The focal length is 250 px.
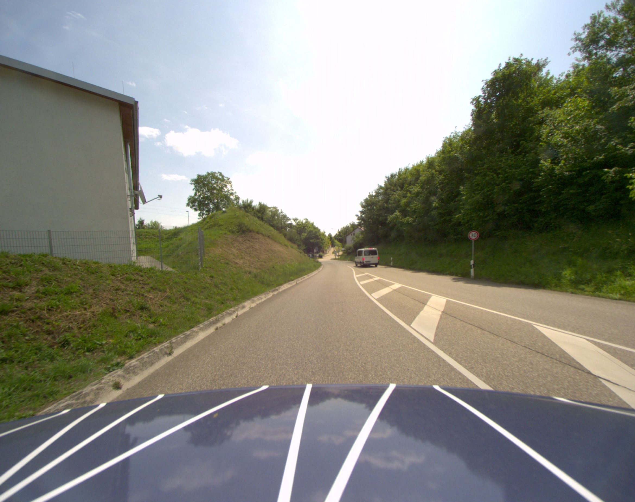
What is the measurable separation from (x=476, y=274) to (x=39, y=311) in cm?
1829

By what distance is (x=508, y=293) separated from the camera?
10404mm

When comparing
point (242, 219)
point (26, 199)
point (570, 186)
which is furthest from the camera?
point (242, 219)

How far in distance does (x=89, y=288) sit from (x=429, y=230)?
1053 inches

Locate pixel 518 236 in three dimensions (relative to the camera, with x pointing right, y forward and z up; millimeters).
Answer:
(12304, 15696, 871)

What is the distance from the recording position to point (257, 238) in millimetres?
21166

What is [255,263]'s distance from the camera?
15052 mm

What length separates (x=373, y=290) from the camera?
487 inches

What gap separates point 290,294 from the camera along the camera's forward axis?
11702mm

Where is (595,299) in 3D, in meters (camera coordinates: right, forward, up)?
(9.31, 8.56, -1.66)

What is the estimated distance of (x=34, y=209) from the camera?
7.11m

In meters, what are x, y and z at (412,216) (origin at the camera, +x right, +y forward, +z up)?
(10.41, 27.71, 3.71)

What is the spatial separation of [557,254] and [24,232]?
2015 centimetres

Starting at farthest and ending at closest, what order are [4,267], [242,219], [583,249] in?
[242,219] > [583,249] > [4,267]

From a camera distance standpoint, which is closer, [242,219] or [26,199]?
[26,199]

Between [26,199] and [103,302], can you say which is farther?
[26,199]

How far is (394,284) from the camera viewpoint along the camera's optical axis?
14387 mm

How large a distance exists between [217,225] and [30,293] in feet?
57.0

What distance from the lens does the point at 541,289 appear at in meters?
10.9

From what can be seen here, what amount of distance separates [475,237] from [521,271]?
3707 mm

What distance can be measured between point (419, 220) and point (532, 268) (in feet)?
45.7

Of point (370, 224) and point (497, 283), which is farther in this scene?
point (370, 224)

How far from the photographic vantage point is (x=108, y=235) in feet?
26.7
